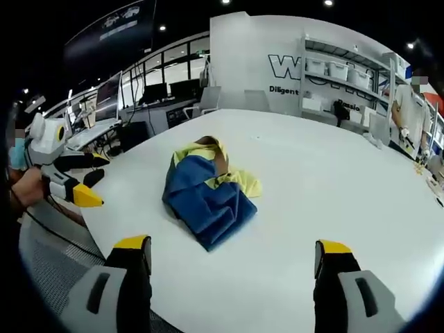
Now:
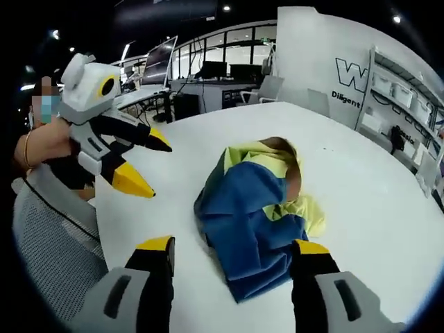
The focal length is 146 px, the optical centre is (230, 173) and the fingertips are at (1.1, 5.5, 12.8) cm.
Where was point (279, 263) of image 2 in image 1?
[227, 213]
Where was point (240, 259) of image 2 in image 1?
[198, 216]
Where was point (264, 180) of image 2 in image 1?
[200, 163]
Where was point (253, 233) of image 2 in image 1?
[202, 197]
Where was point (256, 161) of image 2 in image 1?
[193, 154]
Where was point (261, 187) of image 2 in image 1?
[200, 168]
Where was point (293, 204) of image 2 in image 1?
[228, 176]
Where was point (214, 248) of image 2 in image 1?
[181, 218]
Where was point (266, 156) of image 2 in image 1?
[200, 150]
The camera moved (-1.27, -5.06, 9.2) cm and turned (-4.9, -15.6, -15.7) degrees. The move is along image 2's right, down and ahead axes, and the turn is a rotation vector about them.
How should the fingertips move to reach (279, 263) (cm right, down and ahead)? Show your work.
Same point in image 1: (227, 213)
Lens distortion: too large to triangulate
Depth ≈ 13.3 cm
Right of the camera ≈ 5.4 cm
Down from the camera ≈ 10.0 cm
Offset = (right, down, depth) - fingertips = (5.4, 10.0, 13.3) - (1.1, 5.5, 12.8) = (4.3, 4.5, 0.5) cm
Would closing now pinch that exact spot? no
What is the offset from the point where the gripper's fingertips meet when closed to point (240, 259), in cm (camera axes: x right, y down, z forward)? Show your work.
Same point in image 1: (198, 216)
Lens distortion: too large to triangulate
Depth ≈ 13.5 cm
Right of the camera ≈ 1.1 cm
Down from the camera ≈ 9.1 cm
Offset = (right, down, depth) - fingertips = (1.1, 9.1, 13.5) - (1.1, 5.5, 12.8) = (0.0, 3.6, 0.7) cm
Would closing now pinch that exact spot? no
